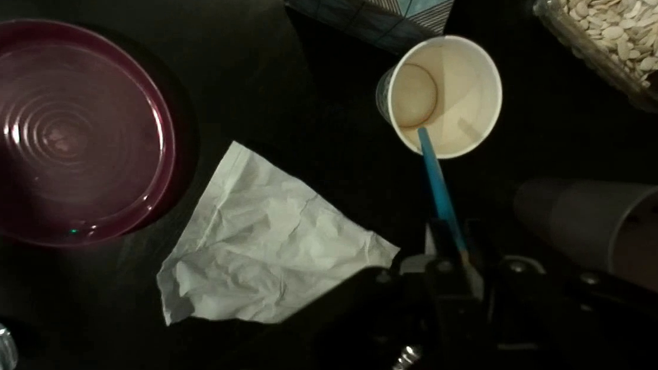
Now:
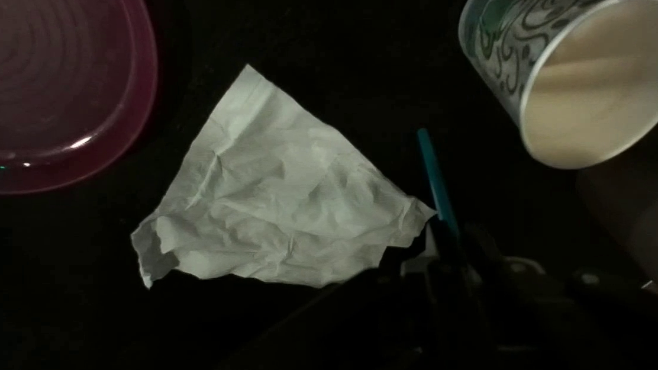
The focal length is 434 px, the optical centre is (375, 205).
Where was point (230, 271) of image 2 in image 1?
[235, 314]
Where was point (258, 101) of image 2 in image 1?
[241, 164]
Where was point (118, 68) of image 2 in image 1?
[153, 156]
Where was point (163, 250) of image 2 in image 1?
[181, 293]
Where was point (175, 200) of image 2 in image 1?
[187, 242]
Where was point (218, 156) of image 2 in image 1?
[219, 209]
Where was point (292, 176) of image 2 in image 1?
[275, 224]
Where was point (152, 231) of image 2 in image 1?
[173, 277]
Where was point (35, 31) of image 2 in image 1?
[105, 138]
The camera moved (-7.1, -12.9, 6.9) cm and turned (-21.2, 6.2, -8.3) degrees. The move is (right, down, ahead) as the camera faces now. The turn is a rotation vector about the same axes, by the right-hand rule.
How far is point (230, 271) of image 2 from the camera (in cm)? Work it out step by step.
Same point in image 1: (235, 314)
Lens distortion: small
With the camera's turn undone = (235, 314) rotated by (21.2, -6.2, 8.3) degrees = (180, 127)
Disparity in y = 127 - 271 = -144 px
Pixels from centre = 127 - 205 = -78 px
Depth = (focal length * move down - pixels from centre * move ahead) / disparity = (434 * (-12.9) - (-78) * 6.9) / (-144) = (-5598.6 - (-538.2)) / (-144) = -5060.4 / (-144) = 35.1 cm
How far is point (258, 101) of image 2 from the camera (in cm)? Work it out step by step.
Same point in image 1: (241, 164)
Lens distortion: small
With the camera's turn undone = (241, 164) rotated by (21.2, -6.2, 8.3) degrees = (188, -45)
Disparity in y = -45 - 101 = -146 px
Pixels from centre = -45 - 205 = -250 px
Depth = (focal length * move down - pixels from centre * move ahead) / disparity = (434 * (-12.9) - (-250) * 6.9) / (-146) = (-5598.6 - (-1725)) / (-146) = -3873.6 / (-146) = 26.5 cm
